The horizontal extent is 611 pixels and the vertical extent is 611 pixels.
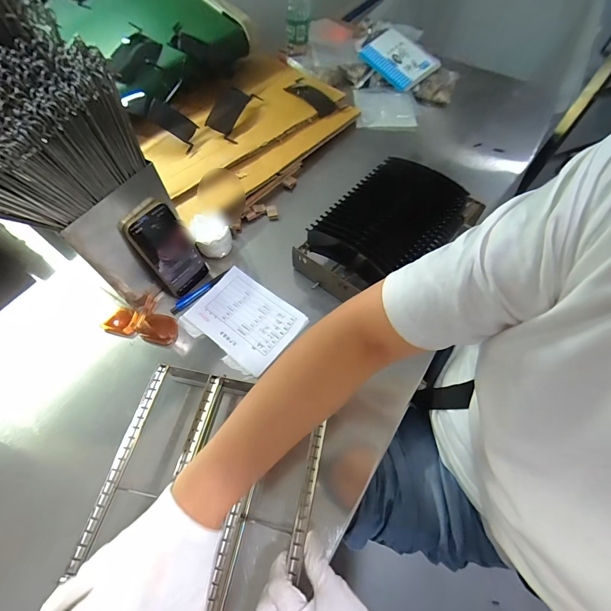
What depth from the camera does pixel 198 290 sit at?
22.45 inches

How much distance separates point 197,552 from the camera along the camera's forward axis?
0.277m

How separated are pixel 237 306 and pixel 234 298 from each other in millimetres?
16

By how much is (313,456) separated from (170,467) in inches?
8.87

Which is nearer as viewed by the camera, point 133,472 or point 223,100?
point 133,472

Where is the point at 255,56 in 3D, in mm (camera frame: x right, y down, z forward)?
(-145, -727, 936)

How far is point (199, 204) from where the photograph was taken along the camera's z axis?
63.1 centimetres

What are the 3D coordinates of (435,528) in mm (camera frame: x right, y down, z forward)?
(177, 304, 437)

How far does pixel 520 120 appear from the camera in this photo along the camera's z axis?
1096 mm

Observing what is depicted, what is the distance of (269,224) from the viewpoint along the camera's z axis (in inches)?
26.03

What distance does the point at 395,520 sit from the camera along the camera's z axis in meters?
0.436

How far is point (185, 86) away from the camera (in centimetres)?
75.5

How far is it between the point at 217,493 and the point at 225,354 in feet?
0.803

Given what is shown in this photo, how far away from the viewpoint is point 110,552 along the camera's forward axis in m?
0.296

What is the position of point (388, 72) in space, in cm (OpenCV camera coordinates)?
(22.7, -63.3, 87.2)

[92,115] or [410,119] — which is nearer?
[92,115]

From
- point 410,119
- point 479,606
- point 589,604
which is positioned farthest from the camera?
point 479,606

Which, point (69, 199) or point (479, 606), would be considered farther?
point (479, 606)

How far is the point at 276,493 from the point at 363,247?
0.355 meters

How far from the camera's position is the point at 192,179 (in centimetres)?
65.1

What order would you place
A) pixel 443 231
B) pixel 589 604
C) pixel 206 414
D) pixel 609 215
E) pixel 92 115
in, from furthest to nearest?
pixel 443 231
pixel 206 414
pixel 92 115
pixel 589 604
pixel 609 215

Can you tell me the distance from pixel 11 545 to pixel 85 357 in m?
0.393

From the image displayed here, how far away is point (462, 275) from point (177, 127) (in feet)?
2.565
